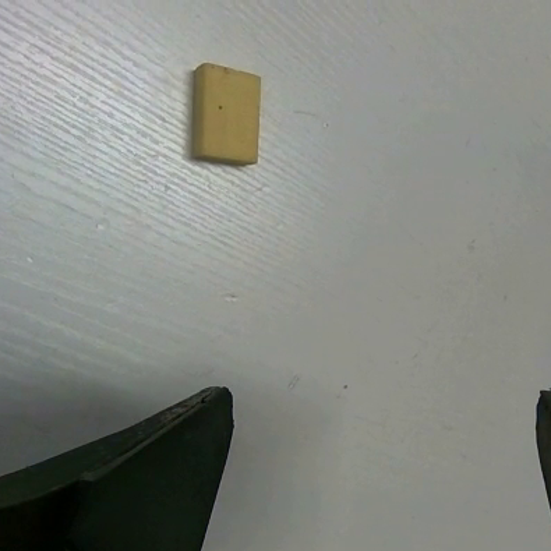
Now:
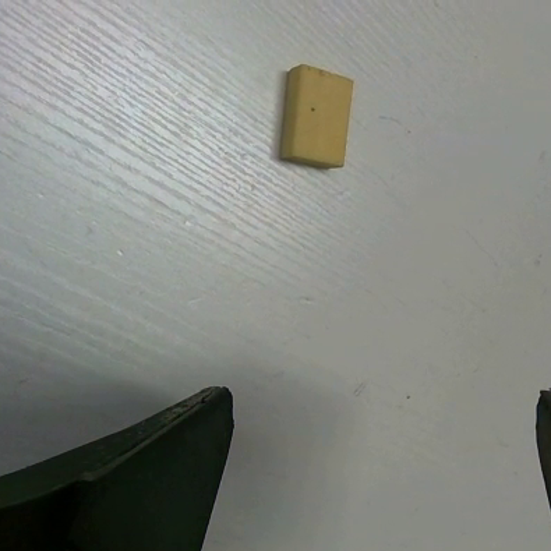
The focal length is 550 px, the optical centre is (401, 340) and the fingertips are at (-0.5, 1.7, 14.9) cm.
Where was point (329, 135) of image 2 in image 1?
[239, 132]
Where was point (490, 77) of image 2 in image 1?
[409, 67]
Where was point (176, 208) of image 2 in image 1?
[86, 212]
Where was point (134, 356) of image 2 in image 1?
[54, 362]
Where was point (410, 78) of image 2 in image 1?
[324, 72]
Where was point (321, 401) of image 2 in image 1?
[256, 395]
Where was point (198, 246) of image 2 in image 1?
[113, 249]
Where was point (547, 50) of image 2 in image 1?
[467, 39]
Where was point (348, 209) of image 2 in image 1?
[268, 205]
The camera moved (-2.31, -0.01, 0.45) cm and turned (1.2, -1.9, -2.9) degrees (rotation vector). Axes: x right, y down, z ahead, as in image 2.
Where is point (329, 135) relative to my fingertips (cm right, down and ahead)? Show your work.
Same point in image 1: (239, 132)
Lens distortion: small
Without the rotation = (239, 132) rotated by (-1.2, 1.9, 2.9) degrees = (270, 140)
Shift in x = 270 - 329 = -59 px
Pixels from centre = 270 - 401 = -131 px
Depth = (focal length * move right - pixels from centre * move ahead) / shift = (550 * (-2.31) - (-131) * 0.45) / (-59) = (-1270.5 - (-58.95)) / (-59) = -1211.55 / (-59) = 20.5 cm
Right of the camera = (x - centre x) * depth / focal length = (329 - 401) * 20.5 / 550 = -2.7 cm
Down from the camera = (y - centre y) * depth / focal length = (135 - 340) * 20.5 / 550 = -7.6 cm
From the fingertips = (right, down, depth) - fingertips = (-2.7, -7.6, 20.5) - (-0.5, 1.7, 14.9) = (-2.2, -9.3, 5.6) cm
Would closing now pinch that exact spot? no
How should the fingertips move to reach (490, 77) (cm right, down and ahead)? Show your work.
Same point in image 1: (409, 67)
Lens distortion: small
Without the rotation = (409, 67) rotated by (-1.2, 1.9, 2.9) degrees = (440, 82)
Shift in x = 440 - 490 = -50 px
Pixels from centre = 440 - 401 = 39 px
Depth = (focal length * move right - pixels from centre * move ahead) / shift = (550 * (-2.31) - 39 * 0.45) / (-50) = (-1270.5 - 17.55) / (-50) = -1288.05 / (-50) = 25.8 cm
Right of the camera = (x - centre x) * depth / focal length = (490 - 401) * 25.8 / 550 = 4.2 cm
Down from the camera = (y - centre y) * depth / focal length = (77 - 340) * 25.8 / 550 = -12.3 cm
From the fingertips = (right, down, depth) - fingertips = (4.2, -12.3, 25.8) - (-0.5, 1.7, 14.9) = (4.7, -14.0, 10.9) cm
Would closing now pinch that exact spot? no
